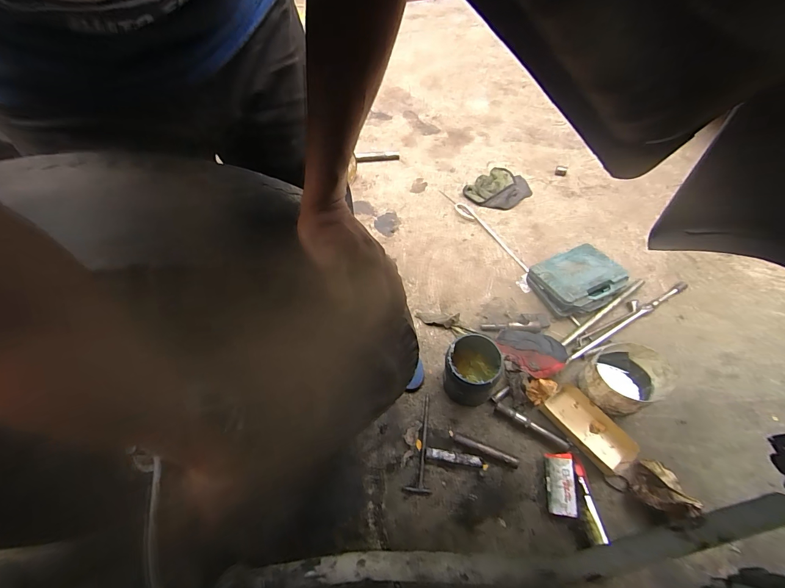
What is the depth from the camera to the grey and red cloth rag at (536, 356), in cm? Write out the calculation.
Edges: (499, 331), (562, 369)
True size parallel to the image plane ≈ 20.4 cm
Size in pixels = √((562 − 499)² + (369 − 331)²) = 74 px
Focal length ≈ 350 px
Depth = focal length × true size ÷ size in pixels = 350 × 20.4 ÷ 74 = 96.5 cm
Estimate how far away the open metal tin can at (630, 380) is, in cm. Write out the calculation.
Edges: (577, 380), (672, 380)
True size parallel to the image plane ≈ 24.3 cm
Size in pixels = 672 − 577 = 95 px
Depth = focal length × true size ÷ size in pixels = 350 × 24.3 ÷ 95 = 89.5 cm
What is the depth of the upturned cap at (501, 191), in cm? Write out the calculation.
Edges: (462, 191), (531, 191)
True size parallel to the image plane ≈ 26.7 cm
Size in pixels = 531 − 462 = 69 px
Depth = focal length × true size ÷ size in pixels = 350 × 26.7 ÷ 69 = 135.4 cm
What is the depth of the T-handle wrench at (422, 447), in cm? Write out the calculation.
Edges: (425, 397), (426, 495)
True size parallel to the image plane ≈ 25.3 cm
Size in pixels = √((426 − 425)² + (495 − 397)²) = 98 px
Depth = focal length × true size ÷ size in pixels = 350 × 25.3 ÷ 98 = 90.4 cm
